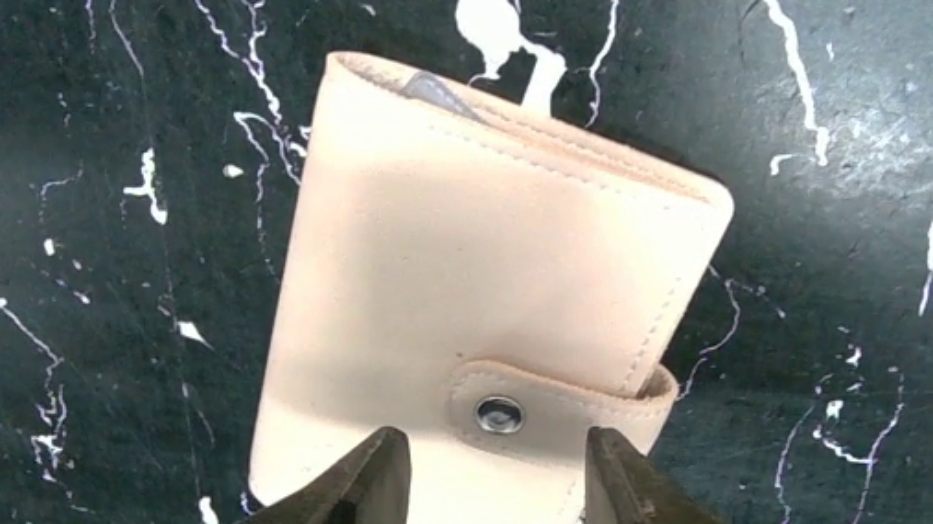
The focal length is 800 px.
How far do the arm's fingertips sit from the card holder at [501, 247]?
=> 0.037 m
